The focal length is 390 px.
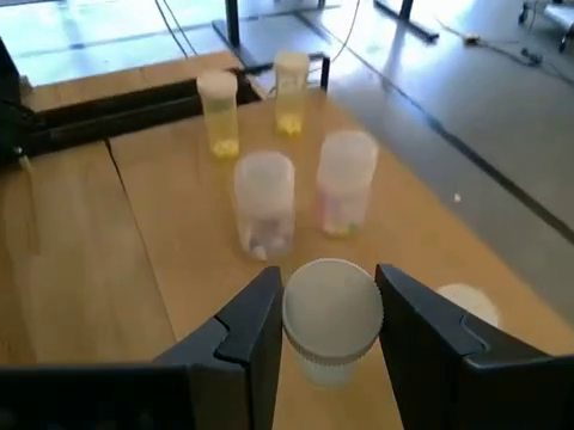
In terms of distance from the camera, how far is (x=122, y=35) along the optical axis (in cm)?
259.7

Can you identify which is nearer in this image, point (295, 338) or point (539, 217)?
point (295, 338)

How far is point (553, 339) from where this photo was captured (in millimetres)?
206

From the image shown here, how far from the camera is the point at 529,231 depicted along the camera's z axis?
1.536 meters

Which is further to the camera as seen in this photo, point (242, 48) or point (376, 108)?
point (242, 48)

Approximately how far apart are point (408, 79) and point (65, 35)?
2.246 metres

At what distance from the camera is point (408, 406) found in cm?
8.0

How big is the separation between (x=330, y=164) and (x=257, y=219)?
0.052 meters

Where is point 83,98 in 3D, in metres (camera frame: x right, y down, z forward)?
(-0.309, -0.177, 0.590)

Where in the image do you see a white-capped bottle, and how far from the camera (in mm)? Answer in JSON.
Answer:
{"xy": [331, 321], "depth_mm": 94}

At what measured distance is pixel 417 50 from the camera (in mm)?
2589

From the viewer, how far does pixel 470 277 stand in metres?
0.233

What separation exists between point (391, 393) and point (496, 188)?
69.56 inches

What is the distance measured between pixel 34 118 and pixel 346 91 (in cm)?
193.5

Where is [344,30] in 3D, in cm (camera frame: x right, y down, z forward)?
(42.4, -134.5, 280.2)

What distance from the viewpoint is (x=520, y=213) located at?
1.601 metres

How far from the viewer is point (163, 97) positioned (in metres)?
0.591

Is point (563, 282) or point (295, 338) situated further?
point (563, 282)
